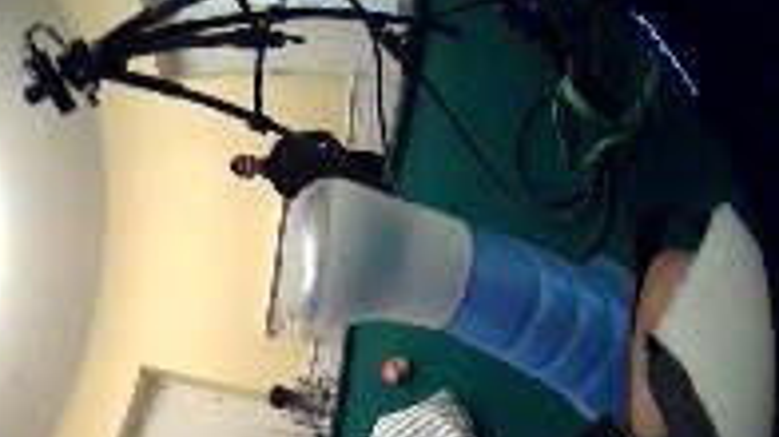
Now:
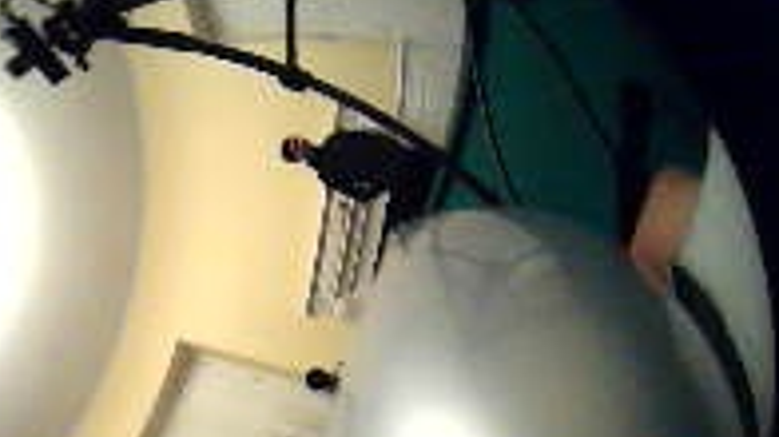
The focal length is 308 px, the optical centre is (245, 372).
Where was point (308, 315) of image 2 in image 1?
[267, 336]
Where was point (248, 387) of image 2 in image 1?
[213, 410]
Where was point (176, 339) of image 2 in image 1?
[140, 365]
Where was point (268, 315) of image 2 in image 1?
[230, 339]
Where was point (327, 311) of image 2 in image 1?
[286, 331]
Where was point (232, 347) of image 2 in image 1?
[195, 370]
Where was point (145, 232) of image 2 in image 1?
[108, 260]
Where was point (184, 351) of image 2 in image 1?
[148, 377]
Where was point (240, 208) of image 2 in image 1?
[201, 237]
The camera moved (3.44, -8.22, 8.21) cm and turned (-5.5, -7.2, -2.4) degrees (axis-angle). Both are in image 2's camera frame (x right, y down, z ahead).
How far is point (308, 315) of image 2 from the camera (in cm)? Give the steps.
In image 1: (267, 336)
Lens distortion: small
With the camera's turn undone = (267, 336) rotated by (5.5, 7.2, 2.4) degrees = (309, 306)
Shift in y = 306 - 315 = -9 px, too small to triangulate
Depth ≈ 325.2 cm
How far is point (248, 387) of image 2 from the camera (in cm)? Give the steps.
In image 1: (213, 410)
Lens distortion: small
With the camera's turn undone = (213, 410) rotated by (5.5, 7.2, 2.4) degrees = (251, 380)
Shift in y = 380 - 387 = -7 px, too small to triangulate
Depth ≈ 363.6 cm
